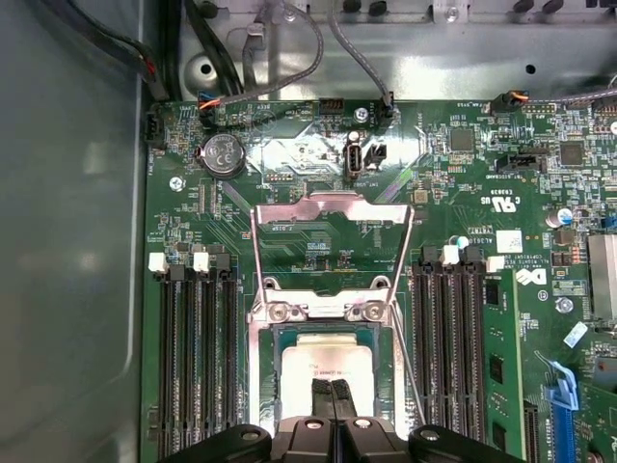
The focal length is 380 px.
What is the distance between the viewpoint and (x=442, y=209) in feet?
0.639

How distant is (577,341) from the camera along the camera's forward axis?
190mm

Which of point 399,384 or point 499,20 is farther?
point 499,20

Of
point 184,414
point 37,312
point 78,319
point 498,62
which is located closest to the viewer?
point 37,312

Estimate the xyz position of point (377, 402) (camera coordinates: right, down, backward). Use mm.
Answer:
(33, 80, -182)

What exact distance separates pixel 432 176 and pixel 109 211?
155 millimetres

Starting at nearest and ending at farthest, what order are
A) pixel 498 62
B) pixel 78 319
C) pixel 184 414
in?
1. pixel 78 319
2. pixel 184 414
3. pixel 498 62

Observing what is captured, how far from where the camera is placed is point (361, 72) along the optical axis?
21.4cm

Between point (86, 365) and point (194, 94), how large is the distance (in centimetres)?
14.9

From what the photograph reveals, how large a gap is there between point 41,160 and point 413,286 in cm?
16.2

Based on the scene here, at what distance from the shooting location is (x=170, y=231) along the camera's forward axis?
19.2 cm

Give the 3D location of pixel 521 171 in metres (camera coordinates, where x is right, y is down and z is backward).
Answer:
(0.111, -0.034, -0.197)

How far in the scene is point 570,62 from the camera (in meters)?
0.216

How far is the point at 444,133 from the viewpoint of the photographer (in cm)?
19.9

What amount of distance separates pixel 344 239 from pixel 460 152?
2.99 inches

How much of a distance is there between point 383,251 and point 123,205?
0.416 feet

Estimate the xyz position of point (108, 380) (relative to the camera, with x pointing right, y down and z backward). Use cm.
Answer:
(-8.6, 6.2, -16.2)

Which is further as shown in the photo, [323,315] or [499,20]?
[499,20]

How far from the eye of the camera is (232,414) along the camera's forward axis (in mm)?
183

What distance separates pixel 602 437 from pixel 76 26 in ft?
0.852

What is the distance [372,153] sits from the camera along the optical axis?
189 mm

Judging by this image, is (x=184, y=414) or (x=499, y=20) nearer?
(x=184, y=414)

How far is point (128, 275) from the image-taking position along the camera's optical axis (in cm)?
18.1
